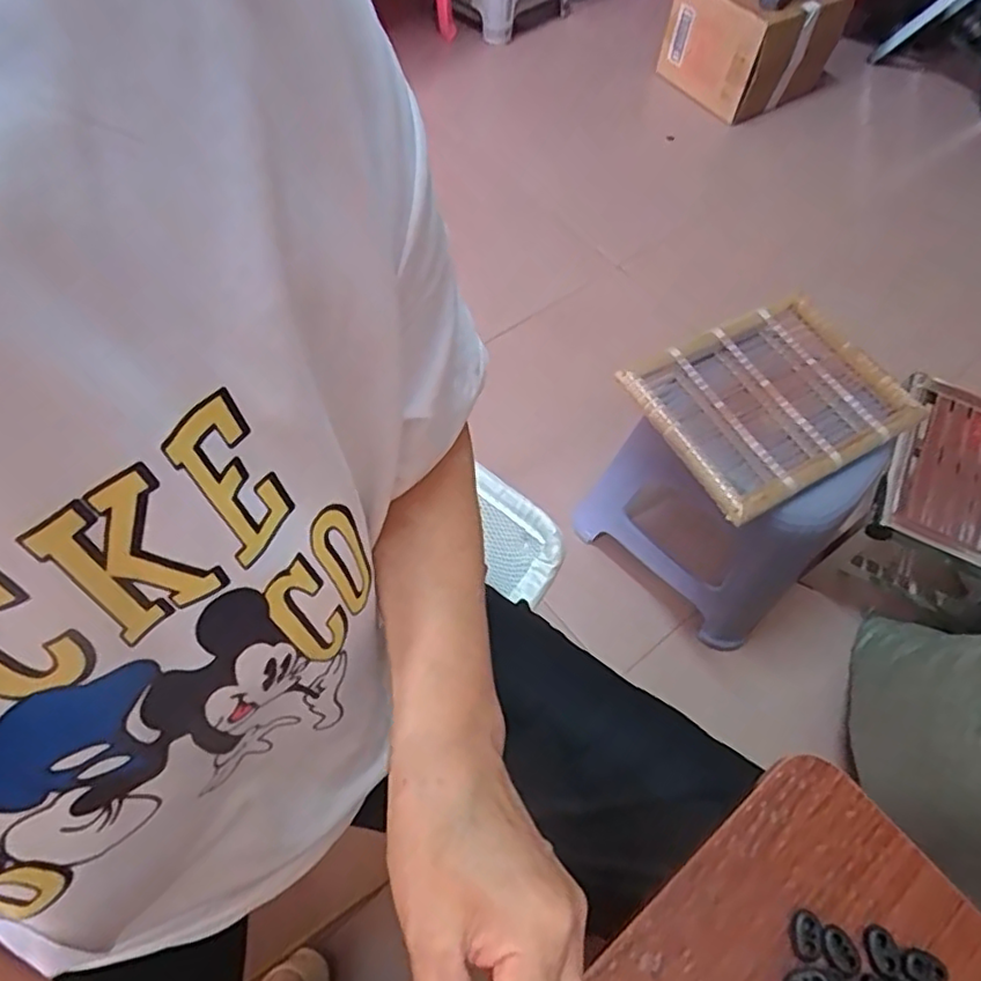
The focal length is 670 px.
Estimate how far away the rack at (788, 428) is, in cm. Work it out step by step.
Endpoints: (677, 457), (863, 351)
Physical size ≈ 26.0 cm
Apparent size = √((863 - 677)² + (457 - 351)²) = 214 px
Distance from the camera = focal length × physical size / apparent size = 670 × 26.0 / 214 = 81.4 cm
